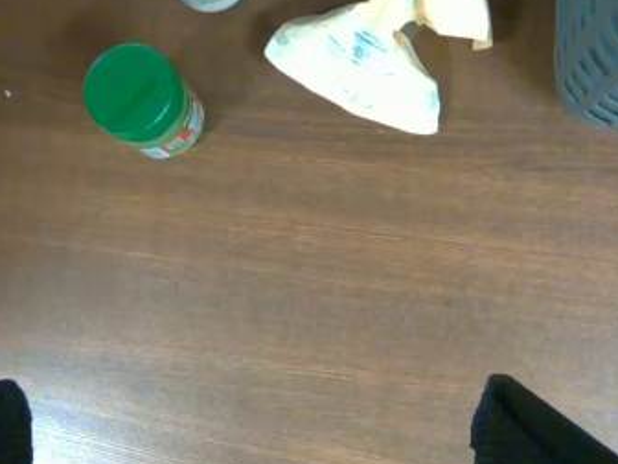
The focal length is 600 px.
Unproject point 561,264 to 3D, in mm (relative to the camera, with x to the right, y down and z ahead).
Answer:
(186, 23, 446)

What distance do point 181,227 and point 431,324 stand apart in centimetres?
20.9

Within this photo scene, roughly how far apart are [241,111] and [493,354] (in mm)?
269

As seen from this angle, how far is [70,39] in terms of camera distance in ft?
1.65

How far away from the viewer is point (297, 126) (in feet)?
1.56

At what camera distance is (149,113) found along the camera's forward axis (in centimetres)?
40.3

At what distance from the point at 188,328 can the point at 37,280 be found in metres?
0.14

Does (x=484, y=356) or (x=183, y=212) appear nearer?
(x=484, y=356)

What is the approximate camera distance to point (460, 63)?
1.530 feet

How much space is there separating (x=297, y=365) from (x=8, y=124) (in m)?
0.32

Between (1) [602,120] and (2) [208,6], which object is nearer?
(1) [602,120]

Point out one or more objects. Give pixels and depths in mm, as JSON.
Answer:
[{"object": "crumpled cream packet", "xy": [389, 26], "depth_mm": 413}]

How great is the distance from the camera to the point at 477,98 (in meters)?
0.46

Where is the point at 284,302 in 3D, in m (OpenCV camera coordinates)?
(-0.020, 0.054, 0.465)

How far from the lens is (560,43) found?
1.408 ft

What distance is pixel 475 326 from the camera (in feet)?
1.47

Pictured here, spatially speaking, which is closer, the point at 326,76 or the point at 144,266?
the point at 326,76

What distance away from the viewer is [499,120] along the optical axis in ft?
1.51
